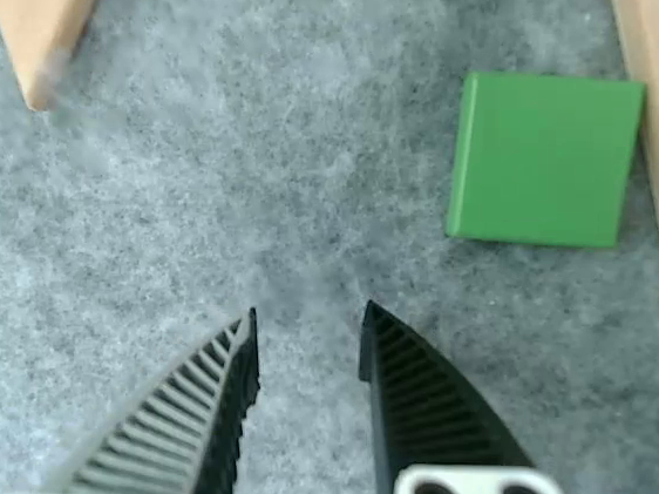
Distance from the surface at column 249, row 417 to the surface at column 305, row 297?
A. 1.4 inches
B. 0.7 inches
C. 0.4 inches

A. 1.4 inches

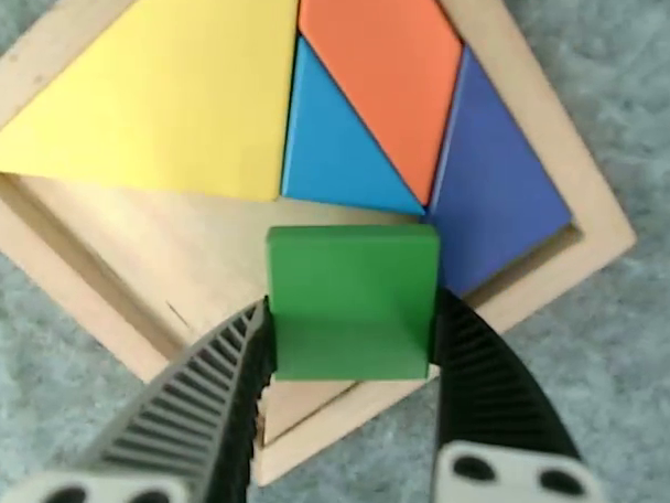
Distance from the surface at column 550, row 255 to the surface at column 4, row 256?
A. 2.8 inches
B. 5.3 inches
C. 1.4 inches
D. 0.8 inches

B. 5.3 inches

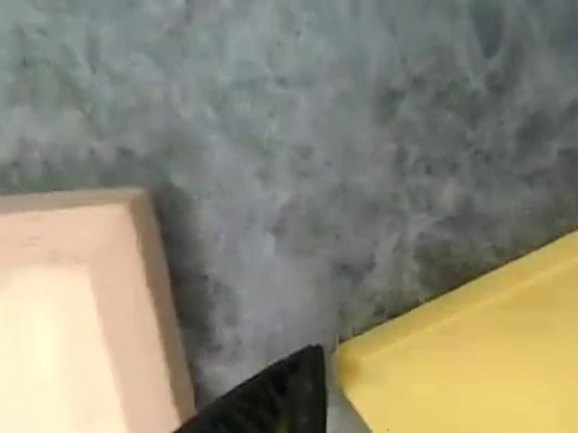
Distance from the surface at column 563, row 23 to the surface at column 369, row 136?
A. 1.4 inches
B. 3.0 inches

A. 1.4 inches

